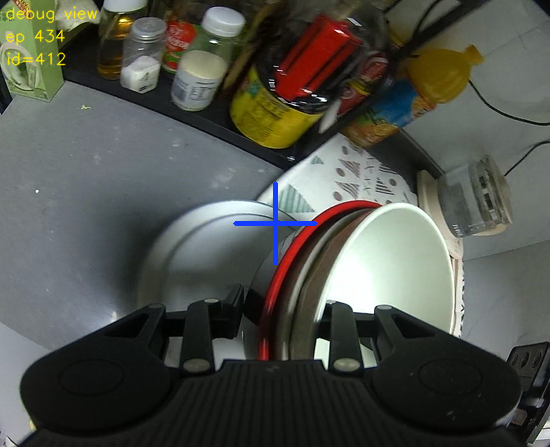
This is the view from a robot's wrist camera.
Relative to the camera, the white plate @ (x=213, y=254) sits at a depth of 24.1 centimetres.
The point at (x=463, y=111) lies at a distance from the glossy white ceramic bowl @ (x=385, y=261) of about 41.5 centimetres.
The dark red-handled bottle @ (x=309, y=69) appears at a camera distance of 19.4 centimetres.
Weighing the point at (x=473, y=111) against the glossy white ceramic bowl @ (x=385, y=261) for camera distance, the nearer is the glossy white ceramic bowl @ (x=385, y=261).
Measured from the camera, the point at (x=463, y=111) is 36.5 centimetres away.
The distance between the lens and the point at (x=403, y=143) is 47.2 centimetres.
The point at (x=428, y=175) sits 50.7 centimetres from the camera.
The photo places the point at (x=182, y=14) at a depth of 19.4 centimetres.
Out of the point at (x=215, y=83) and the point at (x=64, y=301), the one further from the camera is the point at (x=215, y=83).
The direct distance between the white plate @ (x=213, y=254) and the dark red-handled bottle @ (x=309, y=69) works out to 19.3 centimetres.
